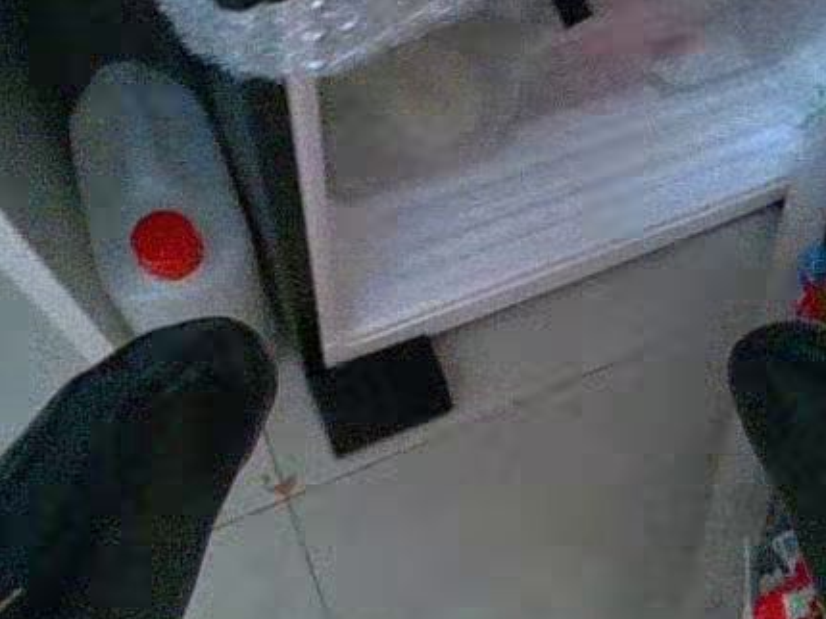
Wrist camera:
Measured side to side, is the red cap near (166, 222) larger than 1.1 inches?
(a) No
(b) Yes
(b) Yes
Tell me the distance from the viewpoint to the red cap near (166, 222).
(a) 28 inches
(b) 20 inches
(b) 20 inches
